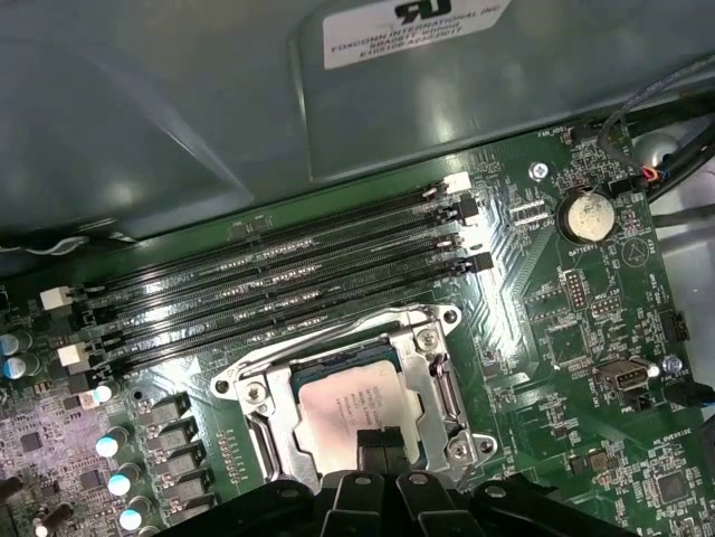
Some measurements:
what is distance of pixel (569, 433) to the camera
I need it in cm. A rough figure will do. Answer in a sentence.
Pixel (569, 433) sits 18 cm from the camera.
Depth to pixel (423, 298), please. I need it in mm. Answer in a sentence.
Looking through the camera, pixel (423, 298) is about 178 mm away.
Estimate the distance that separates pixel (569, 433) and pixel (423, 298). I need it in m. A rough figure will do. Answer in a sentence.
Pixel (423, 298) lies at a distance from pixel (569, 433) of about 0.09 m.
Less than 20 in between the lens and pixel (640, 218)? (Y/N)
Y
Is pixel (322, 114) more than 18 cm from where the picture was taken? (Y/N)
N
